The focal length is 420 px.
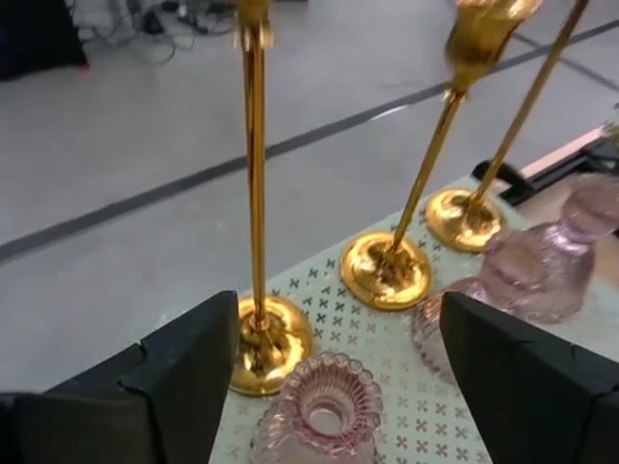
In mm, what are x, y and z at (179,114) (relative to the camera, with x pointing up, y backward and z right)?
(568, -2004, -625)

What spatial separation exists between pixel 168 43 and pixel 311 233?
1.632 meters

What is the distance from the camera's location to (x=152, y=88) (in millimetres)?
2134

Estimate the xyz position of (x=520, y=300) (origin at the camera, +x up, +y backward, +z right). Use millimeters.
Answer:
(-35, -213, 107)

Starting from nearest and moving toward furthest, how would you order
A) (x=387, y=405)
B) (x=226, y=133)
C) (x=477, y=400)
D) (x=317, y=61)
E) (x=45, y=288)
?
(x=477, y=400) → (x=387, y=405) → (x=45, y=288) → (x=226, y=133) → (x=317, y=61)

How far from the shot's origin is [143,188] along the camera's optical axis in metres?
1.666

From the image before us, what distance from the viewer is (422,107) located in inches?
85.54

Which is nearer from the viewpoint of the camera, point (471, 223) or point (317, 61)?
point (471, 223)

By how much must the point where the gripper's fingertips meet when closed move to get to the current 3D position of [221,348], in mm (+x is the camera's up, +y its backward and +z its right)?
(-5, 20, -28)

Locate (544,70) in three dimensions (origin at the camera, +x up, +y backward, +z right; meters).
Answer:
(0.092, -0.239, 0.134)

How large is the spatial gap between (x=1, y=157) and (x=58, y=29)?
0.778 meters

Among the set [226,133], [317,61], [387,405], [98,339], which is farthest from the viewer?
[317,61]

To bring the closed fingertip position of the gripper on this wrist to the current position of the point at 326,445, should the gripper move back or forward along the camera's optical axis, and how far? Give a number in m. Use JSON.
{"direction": "forward", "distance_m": 0.043}

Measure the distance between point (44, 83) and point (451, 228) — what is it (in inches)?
95.54

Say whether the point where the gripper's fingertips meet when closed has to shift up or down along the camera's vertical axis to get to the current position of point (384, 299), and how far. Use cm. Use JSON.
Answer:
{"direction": "down", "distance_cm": 2.6}

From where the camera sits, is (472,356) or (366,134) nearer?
(472,356)

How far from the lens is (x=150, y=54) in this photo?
2.333 meters

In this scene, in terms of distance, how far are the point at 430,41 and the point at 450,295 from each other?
2938 millimetres

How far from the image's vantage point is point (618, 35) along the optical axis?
2894 mm

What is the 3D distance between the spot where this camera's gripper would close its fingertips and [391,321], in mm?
183

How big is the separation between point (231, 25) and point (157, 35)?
45.1 centimetres

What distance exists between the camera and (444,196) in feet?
1.151

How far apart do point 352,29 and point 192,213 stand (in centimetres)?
181.7

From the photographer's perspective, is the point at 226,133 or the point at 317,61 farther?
the point at 317,61

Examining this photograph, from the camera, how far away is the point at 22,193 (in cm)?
161.1

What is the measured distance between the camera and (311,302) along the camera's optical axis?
287 millimetres

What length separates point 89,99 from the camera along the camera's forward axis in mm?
2036
